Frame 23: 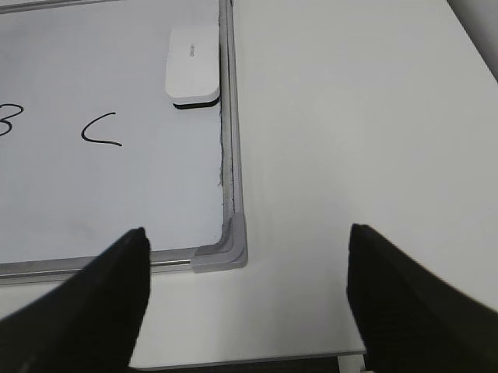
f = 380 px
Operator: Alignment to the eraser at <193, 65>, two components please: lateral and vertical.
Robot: Move 5.5cm to the left and 0.3cm up.
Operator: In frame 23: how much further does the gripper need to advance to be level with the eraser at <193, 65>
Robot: That'd be 35.1cm.
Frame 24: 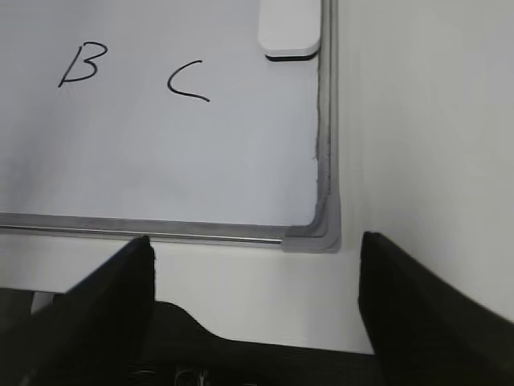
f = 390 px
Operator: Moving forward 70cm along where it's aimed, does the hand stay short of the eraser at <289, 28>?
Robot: no
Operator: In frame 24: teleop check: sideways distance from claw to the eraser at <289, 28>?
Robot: 4.0cm to the right, approximately.
